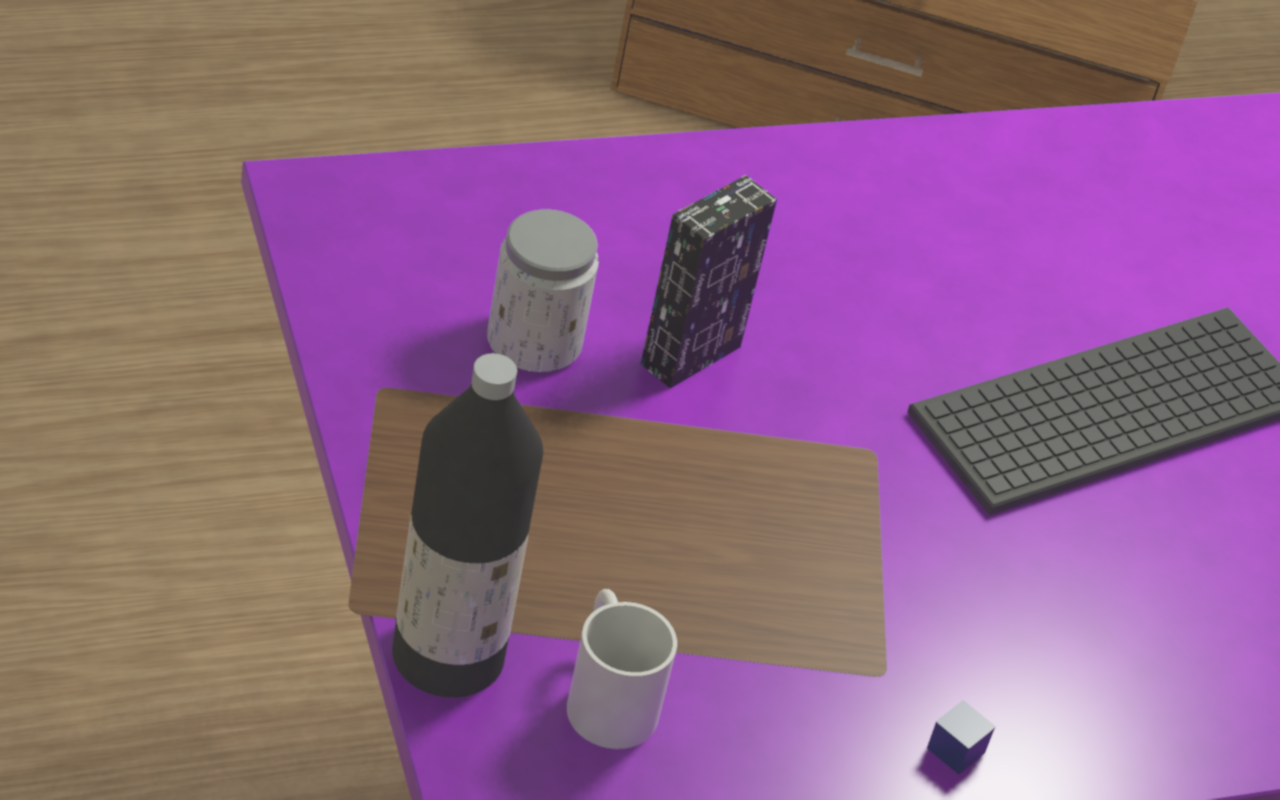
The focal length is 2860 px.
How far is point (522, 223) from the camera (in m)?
2.395
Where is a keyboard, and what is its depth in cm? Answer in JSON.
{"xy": [1103, 410], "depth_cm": 249.8}
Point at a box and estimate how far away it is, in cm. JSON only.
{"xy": [707, 280], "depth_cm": 238.5}
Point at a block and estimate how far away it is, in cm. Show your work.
Location: (960, 737)
Opposite edges: (941, 760), (979, 714)
Span in pixels = sqrt((979 - 941)^2 + (760 - 714)^2) = 60 px
True span: about 4.6 cm
Distance from the camera = focal length * true span / span in pixels = 2860 * 4.6 / 60 = 219.3 cm
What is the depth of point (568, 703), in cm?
218.5
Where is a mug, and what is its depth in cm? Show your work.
Location: (620, 673)
Opposite edges: (602, 746), (638, 604)
Span in pixels = sqrt((638 - 602)^2 + (746 - 604)^2) = 146 px
True span: about 11.2 cm
Distance from the camera = focal length * true span / span in pixels = 2860 * 11.2 / 146 = 219.4 cm
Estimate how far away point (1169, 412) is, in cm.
250.9
